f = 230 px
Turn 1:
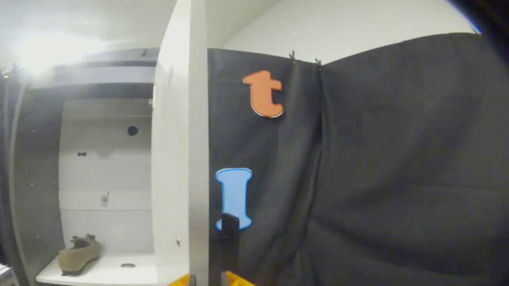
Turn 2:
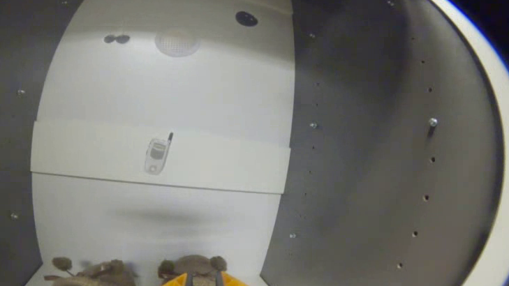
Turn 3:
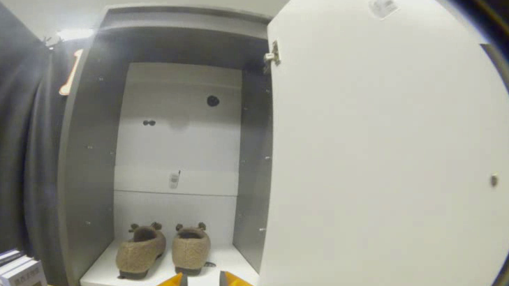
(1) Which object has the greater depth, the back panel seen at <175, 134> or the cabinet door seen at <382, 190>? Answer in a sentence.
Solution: From the camera's viewpoint, the farther of the back panel seen at <175, 134> and the cabinet door seen at <382, 190> is the back panel.
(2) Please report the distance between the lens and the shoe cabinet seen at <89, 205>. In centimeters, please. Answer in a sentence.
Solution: In camera coordinates, the shoe cabinet seen at <89, 205> has a depth of 32.7 cm.
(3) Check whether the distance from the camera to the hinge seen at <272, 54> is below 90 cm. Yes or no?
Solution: Yes
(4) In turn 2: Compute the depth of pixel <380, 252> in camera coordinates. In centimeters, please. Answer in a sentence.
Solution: The distance between the lens and pixel <380, 252> is 15.2 cm.
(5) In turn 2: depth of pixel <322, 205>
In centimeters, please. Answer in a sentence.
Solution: In camera coordinates, pixel <322, 205> has a depth of 23.9 cm.
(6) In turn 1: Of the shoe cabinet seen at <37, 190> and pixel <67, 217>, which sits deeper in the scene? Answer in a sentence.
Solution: Of the pair the shoe cabinet seen at <37, 190> and pixel <67, 217>, the one farther out is pixel <67, 217>.
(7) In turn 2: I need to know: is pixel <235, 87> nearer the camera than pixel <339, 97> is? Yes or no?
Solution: No
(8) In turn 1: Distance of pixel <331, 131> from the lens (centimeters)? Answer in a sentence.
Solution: The depth at pixel <331, 131> is 112.1 cm.
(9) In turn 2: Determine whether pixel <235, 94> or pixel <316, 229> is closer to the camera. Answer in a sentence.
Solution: Comparing pixel <235, 94> and pixel <316, 229>, the smaller distance from the camera belongs to pixel <316, 229>.
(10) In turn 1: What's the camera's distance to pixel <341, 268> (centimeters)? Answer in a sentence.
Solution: As far as I can tell, pixel <341, 268> is 84.8 cm from the camera.
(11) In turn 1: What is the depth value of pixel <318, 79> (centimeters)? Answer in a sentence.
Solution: The distance between the camera and pixel <318, 79> comes out to 119.9 cm.
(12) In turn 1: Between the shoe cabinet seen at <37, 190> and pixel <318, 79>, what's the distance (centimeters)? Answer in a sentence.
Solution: The vector from the shoe cabinet seen at <37, 190> to pixel <318, 79> has a length of 132.9 cm.
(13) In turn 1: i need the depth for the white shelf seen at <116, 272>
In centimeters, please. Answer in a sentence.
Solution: From the lens, the white shelf seen at <116, 272> is about 40.5 cm away.
